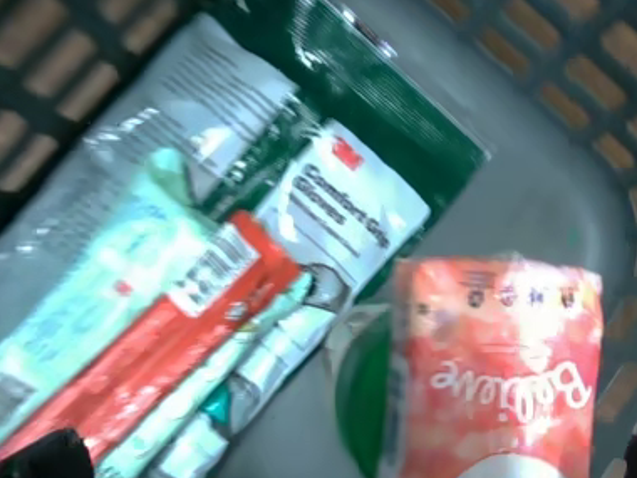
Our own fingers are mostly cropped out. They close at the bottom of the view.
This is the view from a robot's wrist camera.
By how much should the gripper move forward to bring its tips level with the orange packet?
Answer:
4.0 cm.
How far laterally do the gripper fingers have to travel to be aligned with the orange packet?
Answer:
3.5 cm to the right.
